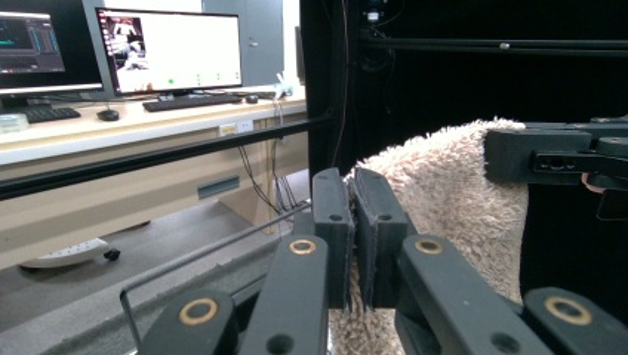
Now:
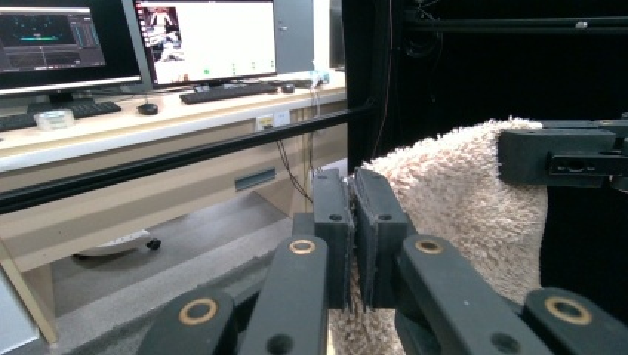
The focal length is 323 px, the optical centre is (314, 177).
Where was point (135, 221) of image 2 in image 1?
[92, 227]
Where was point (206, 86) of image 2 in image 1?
[170, 95]
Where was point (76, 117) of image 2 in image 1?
[30, 122]
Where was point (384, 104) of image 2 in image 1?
[342, 114]
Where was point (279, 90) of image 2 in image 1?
[243, 101]
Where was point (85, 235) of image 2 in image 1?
[36, 243]
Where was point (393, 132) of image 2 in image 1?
[351, 141]
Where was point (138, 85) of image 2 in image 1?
[99, 92]
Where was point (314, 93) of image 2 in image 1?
[277, 104]
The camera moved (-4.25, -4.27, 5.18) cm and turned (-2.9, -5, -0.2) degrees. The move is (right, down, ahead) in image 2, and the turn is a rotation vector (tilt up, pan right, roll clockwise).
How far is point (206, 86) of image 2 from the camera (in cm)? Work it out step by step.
In image 1: (170, 95)
Lens distortion: small
Corrected for the turn = (170, 95) rotated by (2.9, 5, 0.2) degrees = (201, 80)
Shift in y = 80 - 86 = -6 px, too small to triangulate
Depth by eye ~ 155.0 cm
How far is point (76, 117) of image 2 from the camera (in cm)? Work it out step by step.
In image 1: (30, 122)
Lens distortion: small
Corrected for the turn = (30, 122) rotated by (2.9, 5, 0.2) degrees = (74, 108)
Shift in y = 108 - 117 = -9 px, too small to triangulate
Depth by eye ~ 115.2 cm
